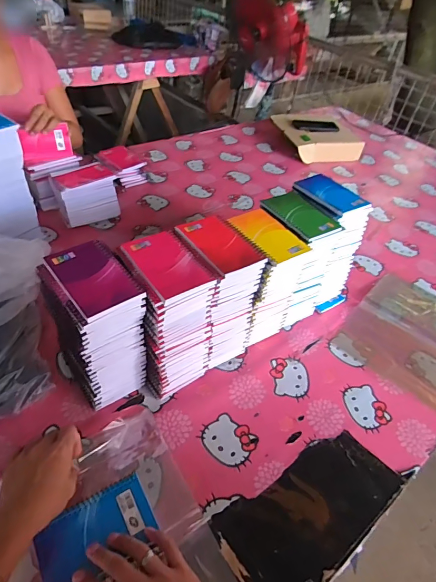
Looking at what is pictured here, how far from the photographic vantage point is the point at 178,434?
61.4cm

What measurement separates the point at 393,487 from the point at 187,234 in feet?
1.680

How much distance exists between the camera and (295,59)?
200.1 centimetres

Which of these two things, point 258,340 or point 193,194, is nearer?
point 258,340

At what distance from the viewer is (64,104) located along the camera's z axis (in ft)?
3.993

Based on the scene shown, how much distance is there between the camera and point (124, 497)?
0.487 meters

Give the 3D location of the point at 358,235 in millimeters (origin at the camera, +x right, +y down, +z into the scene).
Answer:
(278, -110, 755)

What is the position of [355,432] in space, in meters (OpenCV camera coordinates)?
(0.237, 0.244, 0.656)

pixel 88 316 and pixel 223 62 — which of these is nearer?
pixel 88 316

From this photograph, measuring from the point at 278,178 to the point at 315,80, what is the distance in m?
1.288

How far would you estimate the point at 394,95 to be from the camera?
1773 millimetres

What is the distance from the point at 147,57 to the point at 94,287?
2298 millimetres

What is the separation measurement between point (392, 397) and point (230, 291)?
383 mm

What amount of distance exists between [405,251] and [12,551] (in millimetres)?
1084

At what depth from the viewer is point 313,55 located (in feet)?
7.183

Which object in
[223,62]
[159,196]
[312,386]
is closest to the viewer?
[312,386]

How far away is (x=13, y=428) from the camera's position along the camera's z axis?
0.594 metres

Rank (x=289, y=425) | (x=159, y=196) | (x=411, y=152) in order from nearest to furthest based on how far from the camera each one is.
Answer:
(x=289, y=425) < (x=159, y=196) < (x=411, y=152)

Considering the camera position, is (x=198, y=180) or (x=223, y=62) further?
(x=223, y=62)

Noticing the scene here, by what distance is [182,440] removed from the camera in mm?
609

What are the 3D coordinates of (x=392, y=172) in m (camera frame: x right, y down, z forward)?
(0.726, -0.493, 1.587)

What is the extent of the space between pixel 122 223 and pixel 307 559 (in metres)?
0.846

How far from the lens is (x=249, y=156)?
143.2cm
